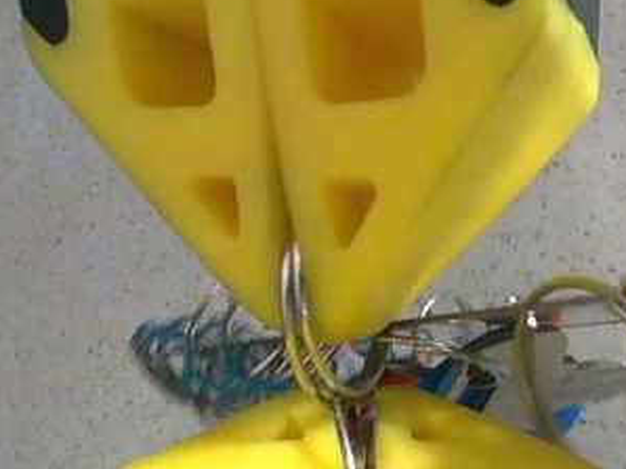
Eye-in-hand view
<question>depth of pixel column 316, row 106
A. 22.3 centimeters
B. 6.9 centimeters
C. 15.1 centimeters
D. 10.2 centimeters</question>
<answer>B</answer>
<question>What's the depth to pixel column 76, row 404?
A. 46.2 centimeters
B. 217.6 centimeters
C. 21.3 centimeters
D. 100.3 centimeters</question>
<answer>A</answer>
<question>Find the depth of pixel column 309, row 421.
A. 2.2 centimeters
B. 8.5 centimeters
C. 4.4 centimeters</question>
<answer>B</answer>
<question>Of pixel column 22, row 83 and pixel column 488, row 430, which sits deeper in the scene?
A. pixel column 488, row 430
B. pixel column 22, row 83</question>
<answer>B</answer>
